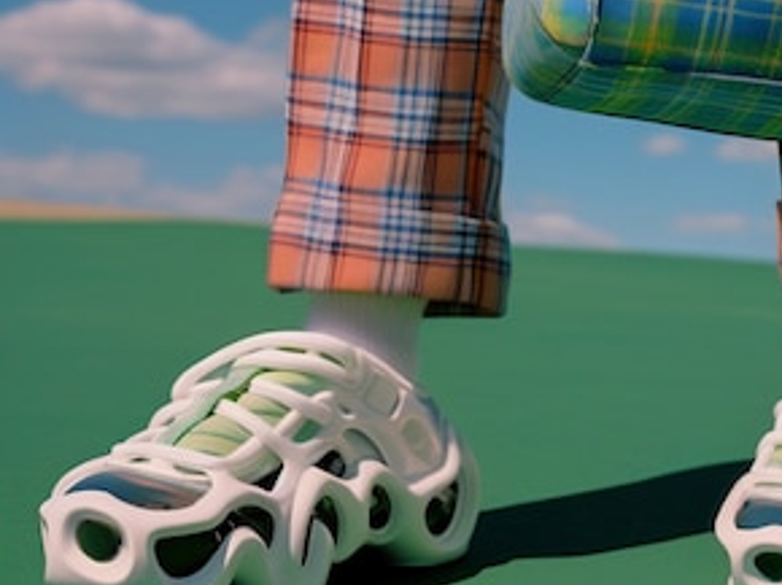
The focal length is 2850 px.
Q1. Quick check: how far is the pant cuff at (392,254) from the white chunky sneaker at (262,483)? [metres]
A1. 0.2

